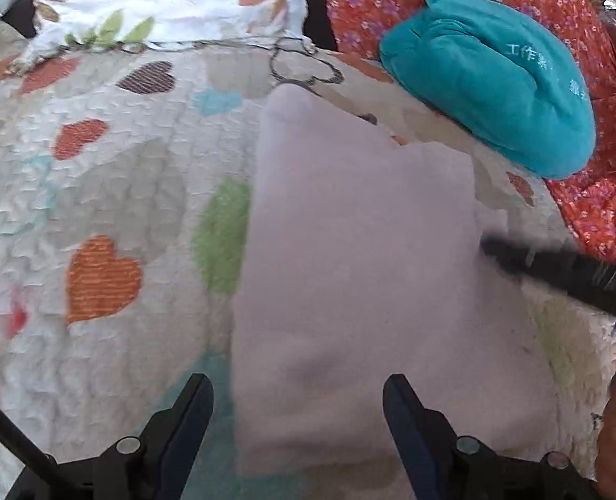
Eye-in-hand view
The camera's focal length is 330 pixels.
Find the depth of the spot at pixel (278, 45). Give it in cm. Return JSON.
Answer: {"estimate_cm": 40.7}
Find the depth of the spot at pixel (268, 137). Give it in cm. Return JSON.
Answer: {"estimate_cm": 23.1}
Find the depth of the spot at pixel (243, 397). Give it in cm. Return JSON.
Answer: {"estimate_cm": 12.3}
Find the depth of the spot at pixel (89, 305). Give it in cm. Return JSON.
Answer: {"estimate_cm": 16.2}
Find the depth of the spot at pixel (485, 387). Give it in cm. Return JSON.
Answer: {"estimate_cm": 15.9}
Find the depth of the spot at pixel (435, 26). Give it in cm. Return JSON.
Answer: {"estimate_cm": 37.3}
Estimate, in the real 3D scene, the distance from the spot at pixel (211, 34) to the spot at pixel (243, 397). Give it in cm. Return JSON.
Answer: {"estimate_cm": 45.1}
